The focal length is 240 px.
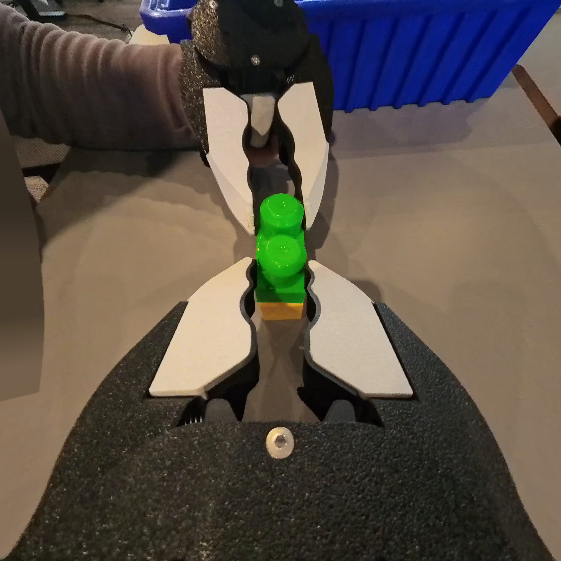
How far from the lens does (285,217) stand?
14.0cm

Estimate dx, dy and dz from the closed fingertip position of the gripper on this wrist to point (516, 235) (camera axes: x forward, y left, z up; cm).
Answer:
(8.1, -22.5, 3.2)

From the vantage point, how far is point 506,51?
0.855 ft

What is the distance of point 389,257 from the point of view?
0.217 m

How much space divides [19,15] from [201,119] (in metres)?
0.246

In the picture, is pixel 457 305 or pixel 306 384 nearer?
pixel 306 384

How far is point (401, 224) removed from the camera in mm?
232

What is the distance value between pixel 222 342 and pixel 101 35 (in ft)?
10.283

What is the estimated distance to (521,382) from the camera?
17.3cm

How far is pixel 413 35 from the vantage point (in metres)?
0.238

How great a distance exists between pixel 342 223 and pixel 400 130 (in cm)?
16.2

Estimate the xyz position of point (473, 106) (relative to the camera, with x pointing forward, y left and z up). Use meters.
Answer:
(0.303, -0.249, 0.224)

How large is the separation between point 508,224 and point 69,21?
3.528 metres

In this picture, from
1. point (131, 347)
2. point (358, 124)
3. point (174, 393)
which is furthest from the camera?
point (358, 124)

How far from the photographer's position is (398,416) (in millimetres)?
57

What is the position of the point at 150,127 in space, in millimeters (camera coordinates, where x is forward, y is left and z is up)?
(250, 138, 163)

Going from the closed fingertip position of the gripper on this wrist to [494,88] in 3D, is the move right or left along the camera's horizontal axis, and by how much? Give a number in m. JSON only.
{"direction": "right", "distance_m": 0.271}

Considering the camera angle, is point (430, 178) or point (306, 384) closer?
point (306, 384)

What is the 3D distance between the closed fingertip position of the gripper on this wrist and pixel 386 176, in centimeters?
19.5

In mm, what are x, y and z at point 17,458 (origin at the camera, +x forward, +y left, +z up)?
(161, 179, -121)

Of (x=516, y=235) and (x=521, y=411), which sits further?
(x=516, y=235)

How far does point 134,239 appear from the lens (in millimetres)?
232

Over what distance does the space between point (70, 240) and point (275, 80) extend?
23.7 centimetres

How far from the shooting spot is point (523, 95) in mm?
310

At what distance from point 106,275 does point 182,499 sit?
0.754ft

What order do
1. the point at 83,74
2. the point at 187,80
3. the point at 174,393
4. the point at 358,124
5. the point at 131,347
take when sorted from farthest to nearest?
the point at 358,124 > the point at 83,74 > the point at 131,347 > the point at 187,80 > the point at 174,393

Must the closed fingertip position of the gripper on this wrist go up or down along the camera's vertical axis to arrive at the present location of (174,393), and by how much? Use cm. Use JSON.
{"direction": "down", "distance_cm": 3.9}
